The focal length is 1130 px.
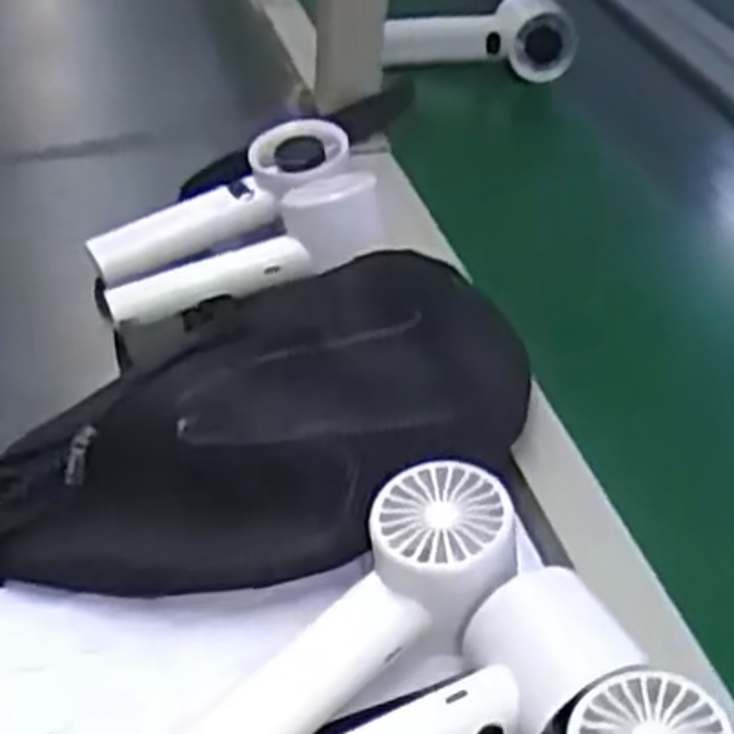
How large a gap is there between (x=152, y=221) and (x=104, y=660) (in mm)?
300

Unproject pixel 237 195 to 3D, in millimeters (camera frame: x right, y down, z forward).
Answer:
(-74, -98, 678)

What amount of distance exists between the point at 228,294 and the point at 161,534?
6.97 inches

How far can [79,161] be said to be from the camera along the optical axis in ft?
2.633

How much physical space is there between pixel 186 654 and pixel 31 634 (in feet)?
0.210

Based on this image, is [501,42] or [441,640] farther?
[501,42]

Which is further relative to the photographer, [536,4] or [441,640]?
[536,4]

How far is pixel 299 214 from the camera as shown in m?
0.620

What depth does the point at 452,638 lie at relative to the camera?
0.422 meters

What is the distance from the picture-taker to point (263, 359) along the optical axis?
52.0 cm

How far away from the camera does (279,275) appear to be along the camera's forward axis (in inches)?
23.91

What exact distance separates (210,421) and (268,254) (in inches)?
6.01

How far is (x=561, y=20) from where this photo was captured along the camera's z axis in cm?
90.9

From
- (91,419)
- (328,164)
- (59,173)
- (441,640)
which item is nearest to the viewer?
(441,640)

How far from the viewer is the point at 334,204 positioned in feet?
2.009

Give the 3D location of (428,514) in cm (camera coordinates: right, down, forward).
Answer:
(2.4, 5.6, 42.4)

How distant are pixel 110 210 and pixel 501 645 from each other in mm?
429

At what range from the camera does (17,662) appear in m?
0.440

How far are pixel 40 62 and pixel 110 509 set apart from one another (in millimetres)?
612

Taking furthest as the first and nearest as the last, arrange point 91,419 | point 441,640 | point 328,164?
point 328,164 > point 91,419 > point 441,640

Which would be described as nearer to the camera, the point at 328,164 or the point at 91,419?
the point at 91,419

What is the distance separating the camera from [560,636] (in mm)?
402

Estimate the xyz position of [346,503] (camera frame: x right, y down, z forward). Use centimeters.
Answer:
(-0.8, 5.6, 45.7)
